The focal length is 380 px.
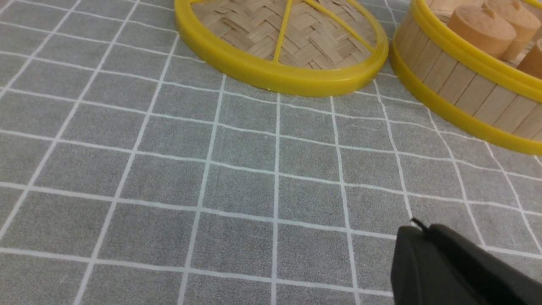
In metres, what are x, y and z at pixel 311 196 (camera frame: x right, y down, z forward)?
(0.027, 0.028, 0.266)

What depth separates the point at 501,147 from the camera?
351 millimetres

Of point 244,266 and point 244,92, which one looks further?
point 244,92

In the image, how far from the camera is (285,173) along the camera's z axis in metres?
0.275

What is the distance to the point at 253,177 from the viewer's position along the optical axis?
0.265 m

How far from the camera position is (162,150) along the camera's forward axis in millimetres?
264

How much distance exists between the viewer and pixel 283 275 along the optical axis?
221 millimetres

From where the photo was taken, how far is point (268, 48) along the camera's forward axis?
34.0 centimetres

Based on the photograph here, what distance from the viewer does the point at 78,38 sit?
32.9 centimetres

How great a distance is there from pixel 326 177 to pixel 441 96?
0.510ft

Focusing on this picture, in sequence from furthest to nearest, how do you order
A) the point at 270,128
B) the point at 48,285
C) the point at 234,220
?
1. the point at 270,128
2. the point at 234,220
3. the point at 48,285

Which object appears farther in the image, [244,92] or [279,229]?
[244,92]

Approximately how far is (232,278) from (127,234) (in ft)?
0.210

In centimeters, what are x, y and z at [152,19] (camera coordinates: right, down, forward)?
(-11.7, -13.4, 37.3)

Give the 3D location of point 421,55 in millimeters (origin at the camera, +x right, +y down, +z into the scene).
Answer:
(140, -96, 361)

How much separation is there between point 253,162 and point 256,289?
95mm

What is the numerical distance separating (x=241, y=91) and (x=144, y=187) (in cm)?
12.7

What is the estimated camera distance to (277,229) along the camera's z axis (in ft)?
0.791

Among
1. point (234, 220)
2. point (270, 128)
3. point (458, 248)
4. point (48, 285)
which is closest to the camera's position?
point (458, 248)

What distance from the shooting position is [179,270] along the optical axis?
0.209 metres

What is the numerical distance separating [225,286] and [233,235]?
3.2cm

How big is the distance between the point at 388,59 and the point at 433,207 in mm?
193

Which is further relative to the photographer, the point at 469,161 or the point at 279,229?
the point at 469,161
